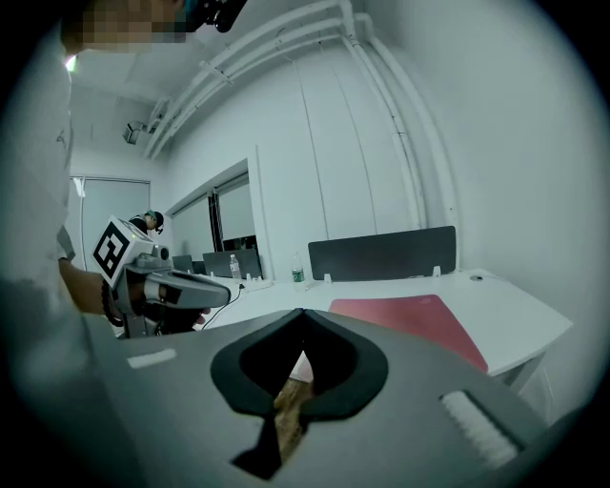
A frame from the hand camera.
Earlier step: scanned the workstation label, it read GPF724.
**Question:** Estimate the distance between the camera and pixel (277,157).
**Answer:** In camera coordinates, pixel (277,157) has a depth of 100 centimeters.

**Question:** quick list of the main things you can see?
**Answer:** desk, mat, bottles, dark dividers, pipes, another gripper, people

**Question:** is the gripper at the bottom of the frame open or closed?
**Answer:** Its jaws look mostly closed at the tips, with a gap between them further back.

**Question:** Report the point-to-point distance between pixel (241,178) and the mat at (409,314).
**Answer:** A string stretched from pixel (241,178) to the mat at (409,314) would measure 166 centimeters.

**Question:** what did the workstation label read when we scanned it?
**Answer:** GPF724

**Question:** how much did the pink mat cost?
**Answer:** Can't tell, a photo doesn't show what it cost.

